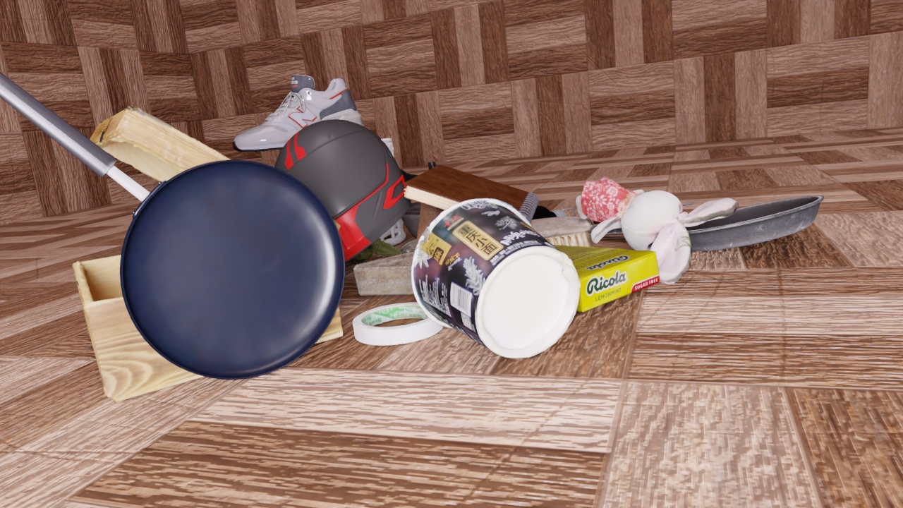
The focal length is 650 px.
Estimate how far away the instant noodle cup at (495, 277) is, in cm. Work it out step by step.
Edge pixels: (420, 236), (573, 320)
Actual span across the view ≈ 16.1 cm
Apparent span = √((573 − 420)² + (320 − 236)²) = 175 px
Depth = focal length × actual span / apparent span = 650 × 16.1 / 175 = 59.8 cm
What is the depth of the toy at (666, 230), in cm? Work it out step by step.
Edge pixels: (583, 185), (735, 210)
Actual span across the view ≈ 19.4 cm
Apparent span = √((735 − 583)² + (210 − 185)²) = 154 px
Depth = focal length × actual span / apparent span = 650 × 19.4 / 154 = 81.9 cm
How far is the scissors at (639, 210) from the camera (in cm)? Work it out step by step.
Edge pixels: (611, 214), (688, 213)
Actual span across the view ≈ 12.3 cm
Apparent span = √((688 − 611)² + (214 − 213)²) = 77 px
Depth = focal length × actual span / apparent span = 650 × 12.3 / 77 = 103.8 cm
